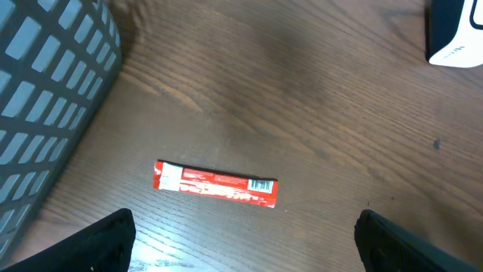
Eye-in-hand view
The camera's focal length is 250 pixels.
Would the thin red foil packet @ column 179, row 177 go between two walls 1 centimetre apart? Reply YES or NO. NO.
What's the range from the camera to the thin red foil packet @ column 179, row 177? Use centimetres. Approx. 31.2 centimetres.
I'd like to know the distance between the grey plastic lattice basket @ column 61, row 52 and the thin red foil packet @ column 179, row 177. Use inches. Approx. 7.1 inches.
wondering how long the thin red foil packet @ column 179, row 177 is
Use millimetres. Approx. 159 millimetres.
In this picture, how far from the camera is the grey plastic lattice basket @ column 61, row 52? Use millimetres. Approx. 194 millimetres.
